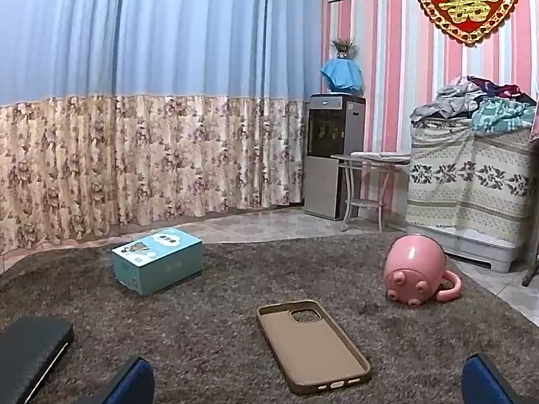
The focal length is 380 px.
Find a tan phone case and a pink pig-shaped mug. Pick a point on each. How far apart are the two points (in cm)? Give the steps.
Tan phone case: pixel (313, 346), depth ≈ 36.1 cm
Pink pig-shaped mug: pixel (415, 270), depth ≈ 43.7 cm
Offset across the image ≈ 14.3 cm
Depth offset = 43.7 - 36.1 = 7.6 cm
Total distance = √(offset across the image² + depth offset²) = √(14.3² + 7.6²) = 16.2 cm
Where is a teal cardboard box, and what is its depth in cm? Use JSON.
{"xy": [158, 260], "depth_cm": 44.1}
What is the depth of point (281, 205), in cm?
323.8
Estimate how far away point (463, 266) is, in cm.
205.5
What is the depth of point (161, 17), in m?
2.061
